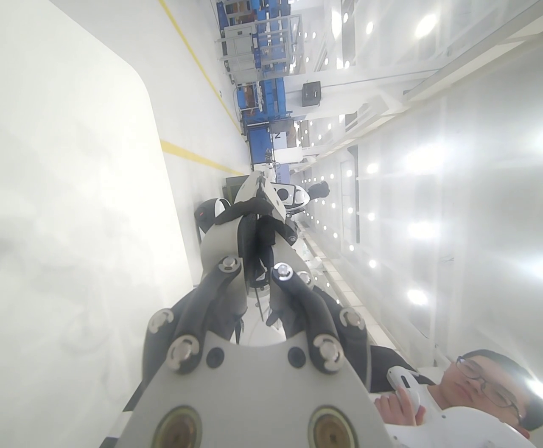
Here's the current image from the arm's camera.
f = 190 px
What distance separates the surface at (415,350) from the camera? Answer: Approx. 4.83 meters.
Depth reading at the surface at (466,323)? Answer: Approx. 3.73 meters.
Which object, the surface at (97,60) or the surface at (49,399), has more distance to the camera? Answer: The surface at (97,60).
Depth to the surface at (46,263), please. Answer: Approx. 0.22 meters.
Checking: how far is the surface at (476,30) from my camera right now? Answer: Approx. 3.28 meters.
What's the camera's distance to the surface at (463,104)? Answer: Approx. 3.53 meters.
